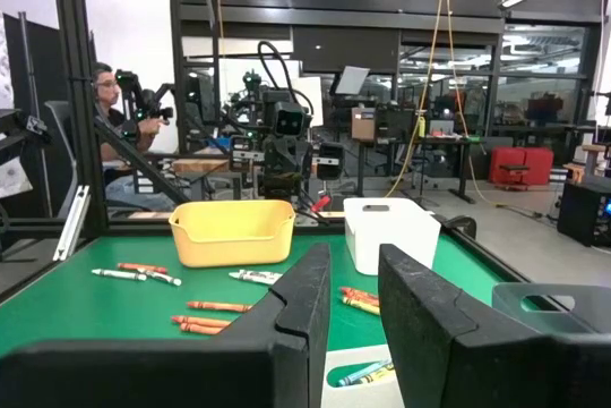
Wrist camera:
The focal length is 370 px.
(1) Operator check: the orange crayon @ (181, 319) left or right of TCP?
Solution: left
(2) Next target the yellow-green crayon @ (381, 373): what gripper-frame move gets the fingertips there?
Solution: right 44 mm, down 228 mm and forward 180 mm
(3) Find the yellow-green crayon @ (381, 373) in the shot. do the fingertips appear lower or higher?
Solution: higher
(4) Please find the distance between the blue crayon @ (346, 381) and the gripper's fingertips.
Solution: 283 mm
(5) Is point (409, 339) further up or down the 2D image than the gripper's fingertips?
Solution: down
